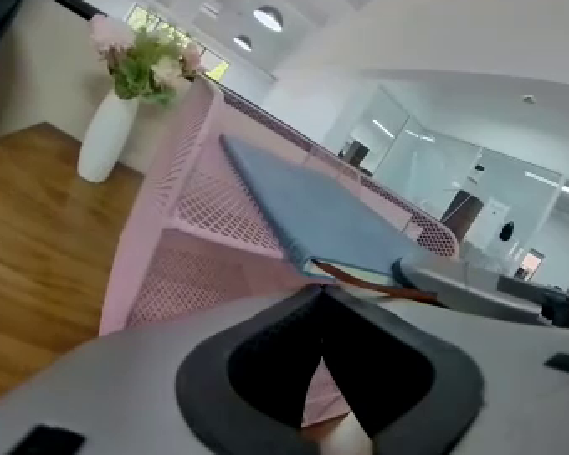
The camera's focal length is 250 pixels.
How far does the camera sit from the point at 281,231?
Answer:
4.7 inches
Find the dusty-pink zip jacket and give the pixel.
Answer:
I'd need a view that shows the dusty-pink zip jacket, and this one doesn't.
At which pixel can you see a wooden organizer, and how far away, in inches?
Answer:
I can't spot any wooden organizer.
Relative to the camera, is the point at 499,193 nearer than the point at 107,204? Return a boolean.
Answer:
False
Find the distance between the organizer seen at 181,219 and the camera.
Answer:
3.6 inches
